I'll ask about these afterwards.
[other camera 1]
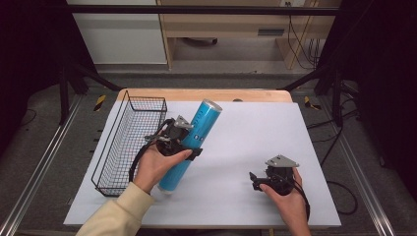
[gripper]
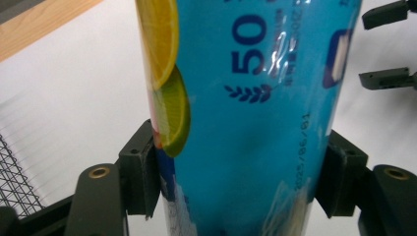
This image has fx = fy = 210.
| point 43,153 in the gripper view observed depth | 235mm |
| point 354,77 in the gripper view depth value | 276mm |
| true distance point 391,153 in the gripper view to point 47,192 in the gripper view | 374mm |
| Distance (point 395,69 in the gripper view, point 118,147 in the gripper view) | 297mm |
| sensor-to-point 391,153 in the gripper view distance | 236mm |
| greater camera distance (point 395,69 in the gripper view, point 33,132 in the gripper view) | point 33,132 in the gripper view |
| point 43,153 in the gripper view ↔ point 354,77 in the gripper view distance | 388mm |
